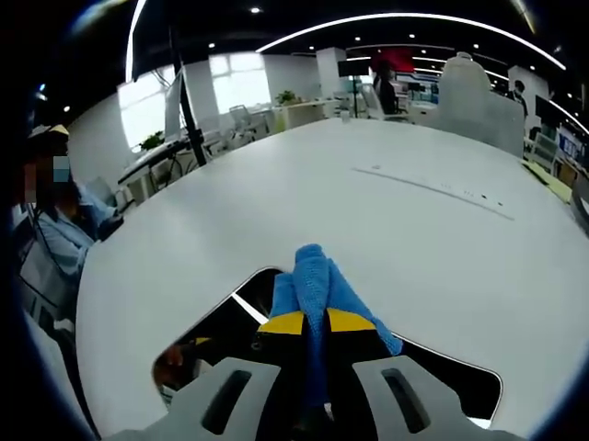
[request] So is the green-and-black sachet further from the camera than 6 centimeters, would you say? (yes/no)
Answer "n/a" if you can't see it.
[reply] n/a
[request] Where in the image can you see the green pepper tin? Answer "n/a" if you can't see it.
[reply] n/a
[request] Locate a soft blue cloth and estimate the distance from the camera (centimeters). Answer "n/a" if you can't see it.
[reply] (317,281), 12 centimeters
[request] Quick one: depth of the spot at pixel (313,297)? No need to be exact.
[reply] 11 centimeters.
